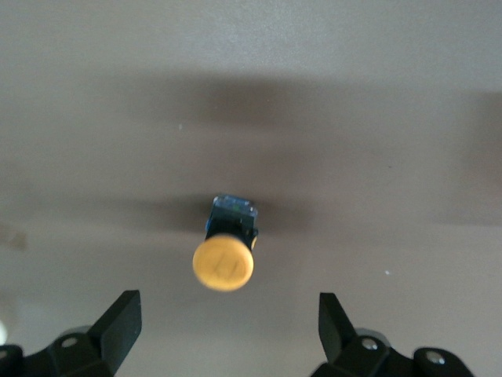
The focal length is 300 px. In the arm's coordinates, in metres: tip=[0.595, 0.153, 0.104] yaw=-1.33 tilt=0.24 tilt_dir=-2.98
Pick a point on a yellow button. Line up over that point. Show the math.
Yellow button: pixel (223, 263)
Going straight down, the gripper lands at: (236, 268)
Error right in the image ≈ -0.007 m
Error up in the image ≈ 0.004 m
Image right, in the arm's axes = (cos(yaw), sin(yaw)) = (cos(-1.33), sin(-1.33)) = (0.238, -0.971)
Image up, in the arm's axes = (-sin(yaw), cos(yaw)) = (0.971, 0.238)
Move = error right × image right + error up × image up = -0.007 × (0.238, -0.971) + 0.004 × (0.971, 0.238) = (0.002, 0.008) m
Target = tip + move = (0.595, 0.153) + (0.002, 0.008) = (0.597, 0.161) m
Length of the move = √(0.002² + 0.008²) = 0.008 m
Already lined up (within 0.02 m)? 0.008 < 0.02, so yes
